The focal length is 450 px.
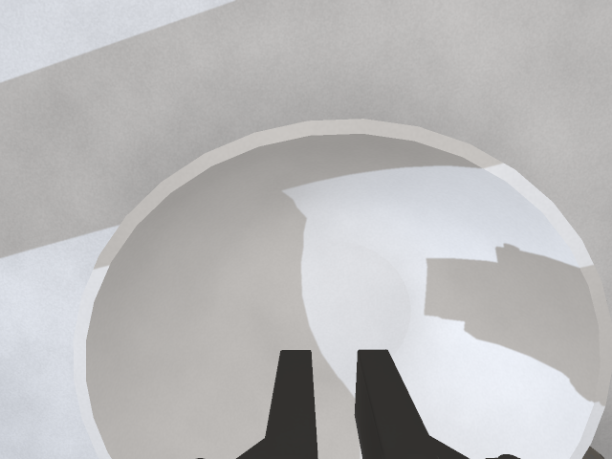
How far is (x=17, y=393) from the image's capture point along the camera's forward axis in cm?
16.4

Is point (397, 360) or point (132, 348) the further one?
point (397, 360)

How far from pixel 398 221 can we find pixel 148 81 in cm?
8.6

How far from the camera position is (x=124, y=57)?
0.131 metres

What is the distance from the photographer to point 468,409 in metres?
0.142

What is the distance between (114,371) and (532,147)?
137mm

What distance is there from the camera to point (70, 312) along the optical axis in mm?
154

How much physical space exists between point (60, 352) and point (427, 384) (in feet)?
0.423

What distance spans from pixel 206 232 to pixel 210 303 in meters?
0.028

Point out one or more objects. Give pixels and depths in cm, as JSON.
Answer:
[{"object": "bowl", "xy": [338, 285], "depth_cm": 14.6}]

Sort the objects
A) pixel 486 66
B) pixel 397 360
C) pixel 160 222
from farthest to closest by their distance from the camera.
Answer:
pixel 397 360 > pixel 486 66 > pixel 160 222

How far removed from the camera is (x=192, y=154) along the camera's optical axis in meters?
0.139

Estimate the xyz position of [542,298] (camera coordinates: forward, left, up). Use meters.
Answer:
(0.119, -0.063, -0.018)

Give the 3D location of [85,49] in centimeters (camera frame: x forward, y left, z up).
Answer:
(13.1, 6.4, 5.3)

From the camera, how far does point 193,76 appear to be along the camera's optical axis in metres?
0.133

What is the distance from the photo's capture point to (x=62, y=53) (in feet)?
0.430

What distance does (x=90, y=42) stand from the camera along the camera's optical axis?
0.130 m
